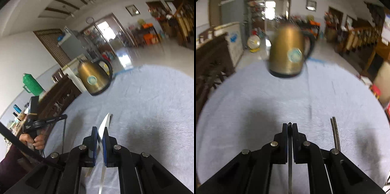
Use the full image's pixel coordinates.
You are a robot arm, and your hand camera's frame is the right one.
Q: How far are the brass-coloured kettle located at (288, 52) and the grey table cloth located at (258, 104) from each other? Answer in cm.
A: approximately 22.4 centimetres
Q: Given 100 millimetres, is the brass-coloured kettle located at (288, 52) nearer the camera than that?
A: nope
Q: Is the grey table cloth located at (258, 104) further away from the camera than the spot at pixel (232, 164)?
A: yep
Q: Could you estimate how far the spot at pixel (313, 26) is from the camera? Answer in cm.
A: approximately 298.9 centimetres
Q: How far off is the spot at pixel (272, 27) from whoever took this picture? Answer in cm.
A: approximately 367.2 centimetres
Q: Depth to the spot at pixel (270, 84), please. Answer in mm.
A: approximately 383 millimetres
